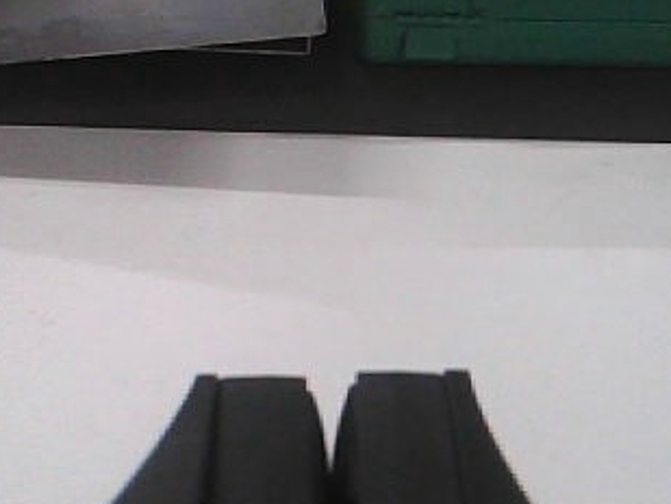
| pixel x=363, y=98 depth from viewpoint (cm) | 74.4 |
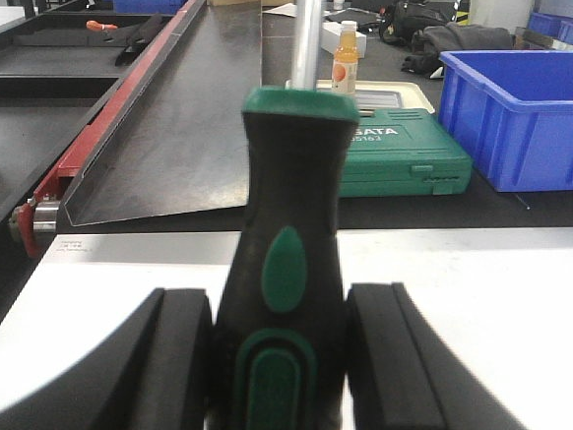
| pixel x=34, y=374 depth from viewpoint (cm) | 56.8 |
